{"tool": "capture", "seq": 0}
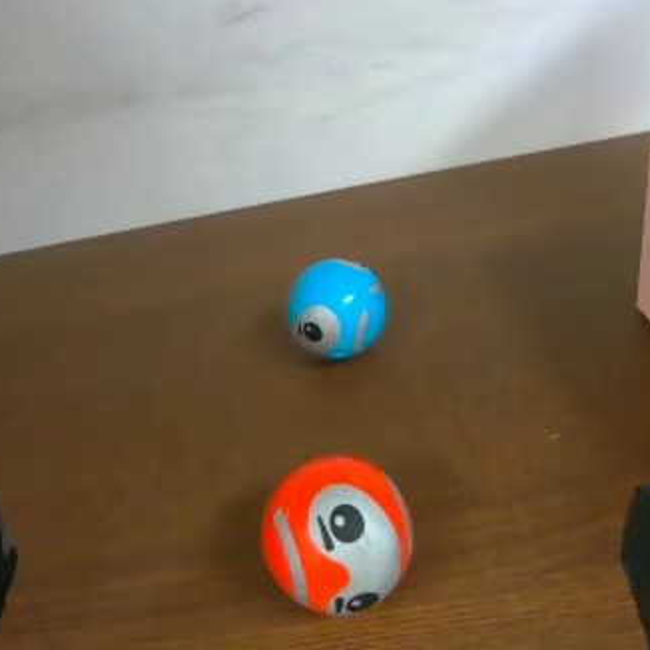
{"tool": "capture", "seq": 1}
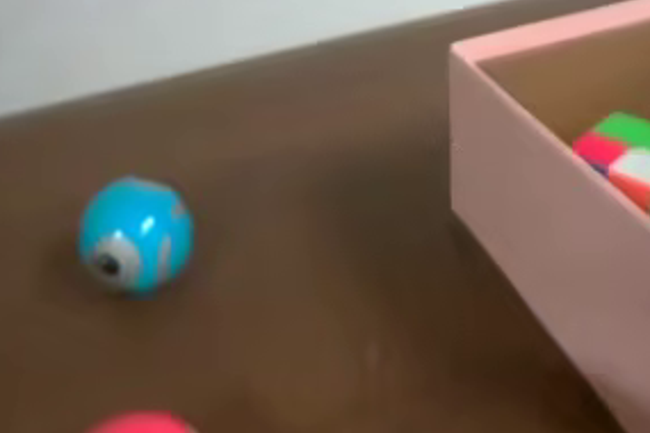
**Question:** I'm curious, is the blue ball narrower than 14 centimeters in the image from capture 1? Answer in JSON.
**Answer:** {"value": true}

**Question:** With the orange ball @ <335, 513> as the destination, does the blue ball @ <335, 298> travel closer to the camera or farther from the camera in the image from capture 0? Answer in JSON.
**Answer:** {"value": "closer"}

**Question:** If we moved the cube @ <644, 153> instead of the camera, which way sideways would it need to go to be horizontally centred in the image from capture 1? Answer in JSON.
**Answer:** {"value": "left"}

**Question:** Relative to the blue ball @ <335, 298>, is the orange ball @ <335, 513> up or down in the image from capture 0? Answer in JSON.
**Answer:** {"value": "down"}

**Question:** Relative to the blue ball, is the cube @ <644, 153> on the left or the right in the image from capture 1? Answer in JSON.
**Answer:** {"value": "right"}

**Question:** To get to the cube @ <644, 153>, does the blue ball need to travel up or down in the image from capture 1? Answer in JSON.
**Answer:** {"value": "up"}

